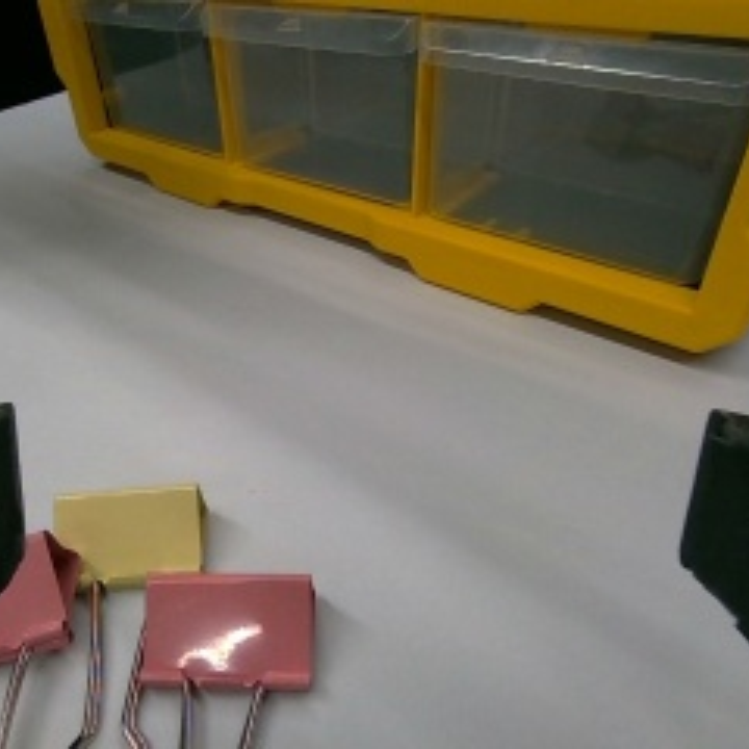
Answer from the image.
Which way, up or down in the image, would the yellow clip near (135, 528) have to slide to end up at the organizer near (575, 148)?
up

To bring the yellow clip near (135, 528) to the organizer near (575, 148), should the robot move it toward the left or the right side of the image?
right

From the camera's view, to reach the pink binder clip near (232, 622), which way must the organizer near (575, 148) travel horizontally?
left

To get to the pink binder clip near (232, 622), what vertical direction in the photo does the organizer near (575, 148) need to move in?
down

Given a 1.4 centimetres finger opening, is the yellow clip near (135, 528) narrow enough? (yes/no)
No.

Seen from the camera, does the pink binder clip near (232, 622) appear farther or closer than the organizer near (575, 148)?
closer

